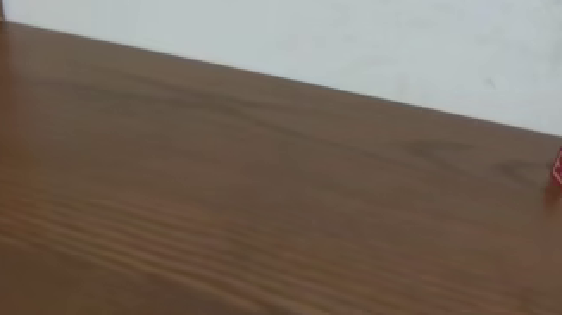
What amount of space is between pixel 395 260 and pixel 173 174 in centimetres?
18.9

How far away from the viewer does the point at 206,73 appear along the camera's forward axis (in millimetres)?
641

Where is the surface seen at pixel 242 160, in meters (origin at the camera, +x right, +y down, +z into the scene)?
(-0.032, 0.003, 0.482)

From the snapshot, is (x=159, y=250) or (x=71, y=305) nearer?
(x=71, y=305)

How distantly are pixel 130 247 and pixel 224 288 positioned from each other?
0.243 ft

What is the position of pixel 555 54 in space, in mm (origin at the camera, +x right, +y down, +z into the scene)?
(274, -103, 544)

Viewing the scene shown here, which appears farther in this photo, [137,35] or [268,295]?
[137,35]

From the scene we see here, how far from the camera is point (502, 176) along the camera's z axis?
498 millimetres

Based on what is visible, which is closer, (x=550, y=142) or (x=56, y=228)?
(x=56, y=228)

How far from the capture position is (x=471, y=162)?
0.512 m

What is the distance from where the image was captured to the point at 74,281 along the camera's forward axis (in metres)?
0.344

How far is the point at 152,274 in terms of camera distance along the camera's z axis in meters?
0.354

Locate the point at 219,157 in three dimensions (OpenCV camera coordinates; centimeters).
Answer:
(-5.2, 0.0, 48.5)

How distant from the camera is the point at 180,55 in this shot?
2.217 feet

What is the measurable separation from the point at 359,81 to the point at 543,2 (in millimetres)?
200

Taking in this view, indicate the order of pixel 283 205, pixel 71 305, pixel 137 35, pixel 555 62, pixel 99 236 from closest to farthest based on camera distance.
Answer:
pixel 71 305 < pixel 99 236 < pixel 283 205 < pixel 555 62 < pixel 137 35

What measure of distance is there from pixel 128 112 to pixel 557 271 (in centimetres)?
39.5

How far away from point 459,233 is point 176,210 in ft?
0.696

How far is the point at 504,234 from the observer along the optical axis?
418 mm

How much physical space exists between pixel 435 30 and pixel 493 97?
0.096 meters

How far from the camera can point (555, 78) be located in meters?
0.554

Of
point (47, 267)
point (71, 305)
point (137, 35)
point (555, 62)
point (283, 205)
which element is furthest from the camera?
point (137, 35)

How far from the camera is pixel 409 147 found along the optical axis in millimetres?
529
